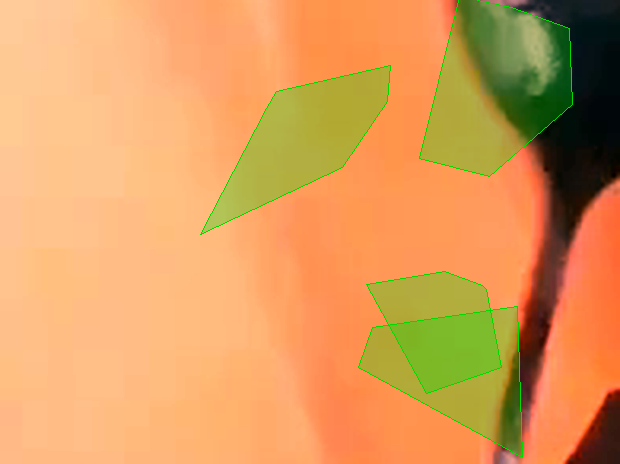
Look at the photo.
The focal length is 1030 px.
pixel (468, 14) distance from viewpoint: 0.139 meters
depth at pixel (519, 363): 0.146 meters
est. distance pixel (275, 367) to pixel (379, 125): 0.042 meters
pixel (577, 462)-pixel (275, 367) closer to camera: pixel (577, 462)
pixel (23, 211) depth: 0.177 meters
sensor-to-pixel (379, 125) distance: 0.148 meters
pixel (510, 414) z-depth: 0.148 meters
